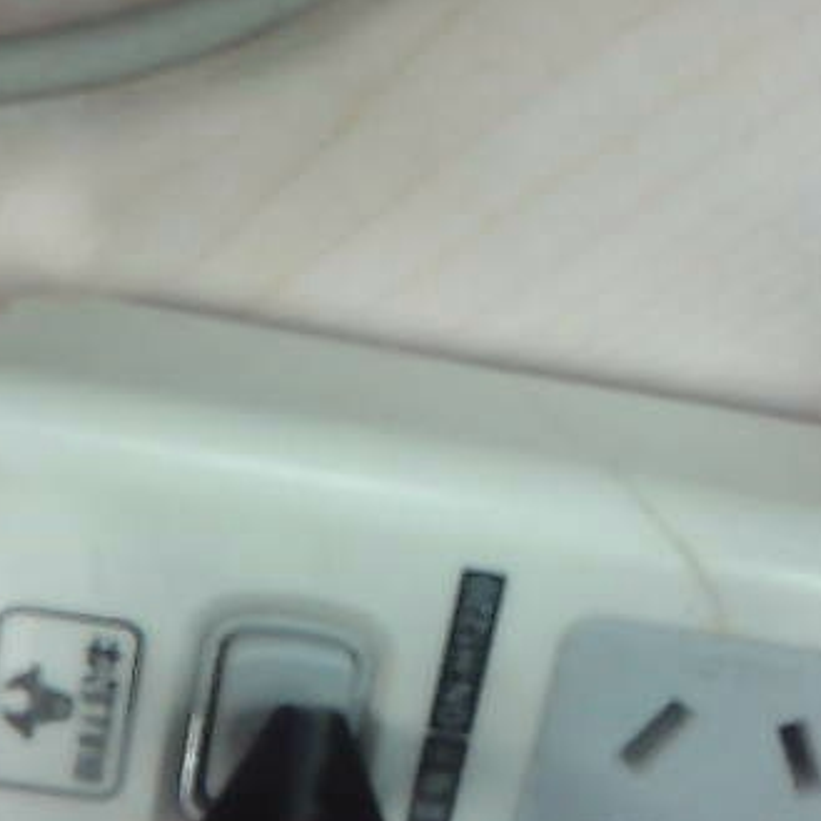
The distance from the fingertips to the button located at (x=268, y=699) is 0.5 cm.
